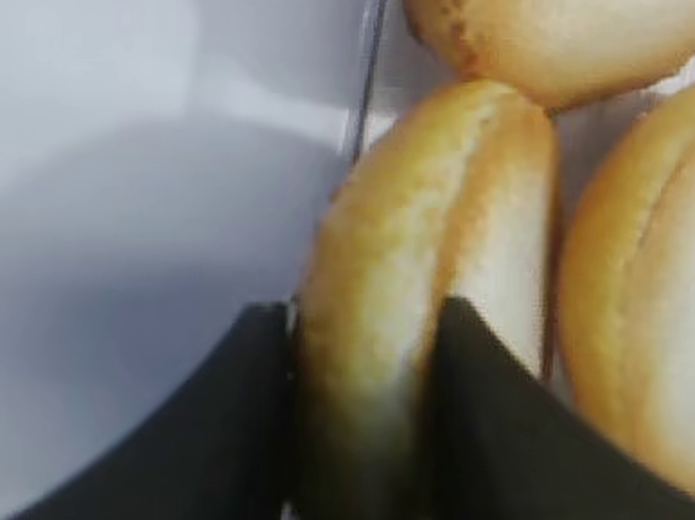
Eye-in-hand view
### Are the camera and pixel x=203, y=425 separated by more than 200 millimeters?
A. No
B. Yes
A.

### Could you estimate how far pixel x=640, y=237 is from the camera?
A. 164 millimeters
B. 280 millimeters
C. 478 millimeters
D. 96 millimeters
A.

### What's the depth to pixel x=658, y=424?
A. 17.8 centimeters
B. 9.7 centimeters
A.

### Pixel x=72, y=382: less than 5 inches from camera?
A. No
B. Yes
A.

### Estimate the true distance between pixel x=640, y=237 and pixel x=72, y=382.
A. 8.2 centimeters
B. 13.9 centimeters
B.

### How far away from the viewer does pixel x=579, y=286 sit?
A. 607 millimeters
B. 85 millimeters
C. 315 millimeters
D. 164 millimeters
D.

